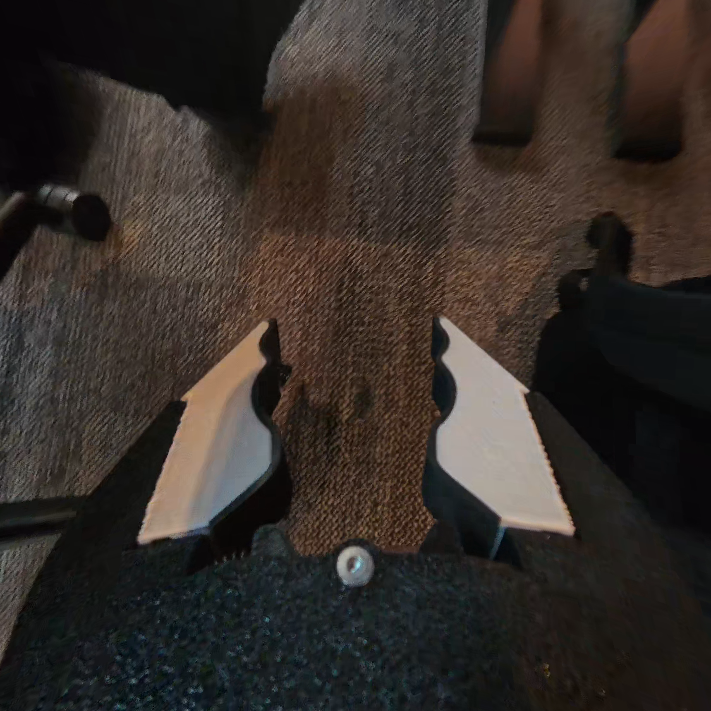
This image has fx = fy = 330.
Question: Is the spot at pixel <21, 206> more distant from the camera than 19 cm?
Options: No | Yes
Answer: Yes

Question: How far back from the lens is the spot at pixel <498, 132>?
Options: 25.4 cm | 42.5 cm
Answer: 42.5 cm

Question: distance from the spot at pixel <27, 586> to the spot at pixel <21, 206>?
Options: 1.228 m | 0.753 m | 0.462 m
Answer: 0.462 m

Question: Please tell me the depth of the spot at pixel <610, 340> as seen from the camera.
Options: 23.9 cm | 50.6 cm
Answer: 23.9 cm

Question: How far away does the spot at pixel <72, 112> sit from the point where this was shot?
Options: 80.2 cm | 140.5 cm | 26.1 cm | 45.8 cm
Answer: 45.8 cm

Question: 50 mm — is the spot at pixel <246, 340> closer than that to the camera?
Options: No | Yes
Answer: No

